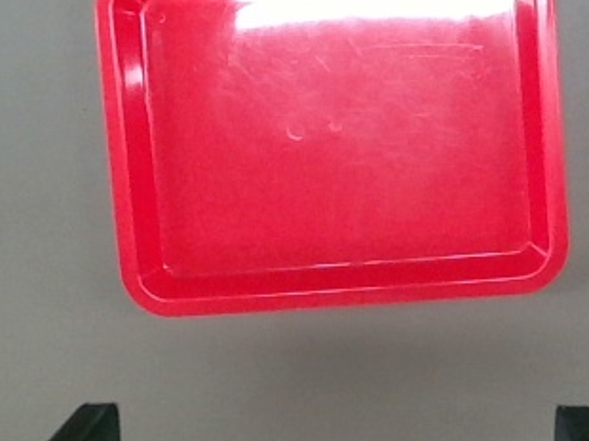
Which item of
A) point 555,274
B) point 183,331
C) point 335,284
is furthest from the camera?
point 183,331

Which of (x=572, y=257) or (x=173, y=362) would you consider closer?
(x=572, y=257)

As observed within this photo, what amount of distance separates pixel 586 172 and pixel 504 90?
8.9cm

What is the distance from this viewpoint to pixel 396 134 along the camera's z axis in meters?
0.552

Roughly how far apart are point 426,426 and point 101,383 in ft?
0.850

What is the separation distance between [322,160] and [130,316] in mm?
196

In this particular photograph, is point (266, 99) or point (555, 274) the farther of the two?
point (266, 99)

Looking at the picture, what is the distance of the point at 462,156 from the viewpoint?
54.8 cm

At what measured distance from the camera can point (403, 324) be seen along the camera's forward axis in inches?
22.73

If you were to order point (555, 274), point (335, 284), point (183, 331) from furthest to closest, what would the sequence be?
point (183, 331)
point (335, 284)
point (555, 274)

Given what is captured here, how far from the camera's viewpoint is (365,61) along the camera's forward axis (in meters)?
0.546

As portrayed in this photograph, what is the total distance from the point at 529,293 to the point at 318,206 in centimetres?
17.6

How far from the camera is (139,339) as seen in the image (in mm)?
610

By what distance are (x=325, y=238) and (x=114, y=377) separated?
0.202 meters

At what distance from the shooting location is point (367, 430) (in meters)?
0.596

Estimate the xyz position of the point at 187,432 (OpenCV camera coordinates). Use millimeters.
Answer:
(-82, 166, 618)

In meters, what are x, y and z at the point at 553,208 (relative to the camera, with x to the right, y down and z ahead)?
(0.188, -0.009, 0.518)

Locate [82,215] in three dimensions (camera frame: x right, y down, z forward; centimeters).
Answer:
(-16.2, -0.6, 60.0)

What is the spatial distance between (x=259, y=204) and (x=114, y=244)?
0.389ft

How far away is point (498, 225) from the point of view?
552mm

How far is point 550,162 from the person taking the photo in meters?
0.514

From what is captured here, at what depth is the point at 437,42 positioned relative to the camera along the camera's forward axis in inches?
21.10

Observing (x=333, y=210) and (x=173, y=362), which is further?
(x=173, y=362)
